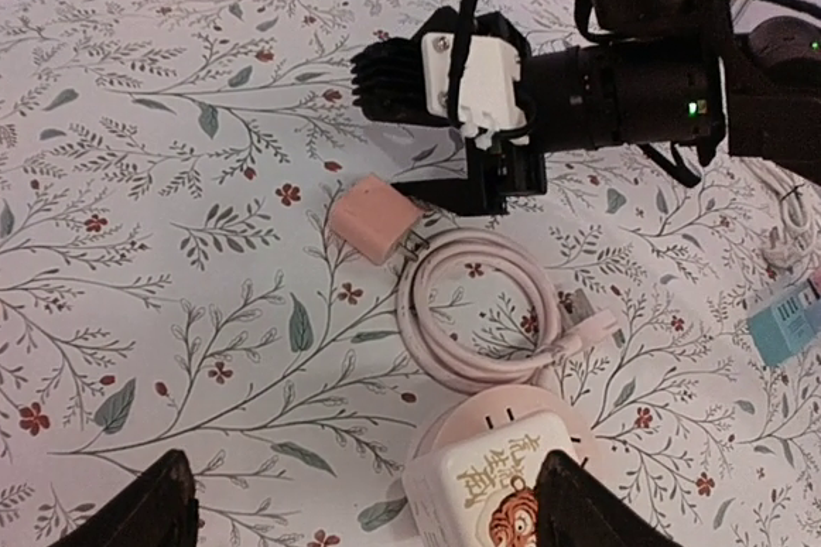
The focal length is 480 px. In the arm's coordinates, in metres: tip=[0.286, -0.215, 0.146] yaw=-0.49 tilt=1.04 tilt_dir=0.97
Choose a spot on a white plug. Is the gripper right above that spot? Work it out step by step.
White plug: pixel (471, 474)
Where the gripper would land: (311, 504)
Offset right in the picture ~ 0.047 m
Offset up in the picture ~ 0.007 m
Picture right, in the arm's axes = (cos(yaw), sin(yaw)) = (cos(-0.49), sin(-0.49)) = (0.882, -0.471)
Picture up, in the arm's axes = (-sin(yaw), cos(yaw)) = (0.471, 0.882)
Move = offset right * picture right + offset up * picture up = 0.047 * (0.882, -0.471) + 0.007 * (0.471, 0.882) = (0.045, -0.016) m
Target = tip + move = (0.286, -0.215) + (0.045, -0.016) = (0.331, -0.231) m
Length of the move = sqrt(0.045**2 + (-0.016)**2) = 0.048 m
Lined up (within 0.02 m)? 0.048 >= 0.02, so no
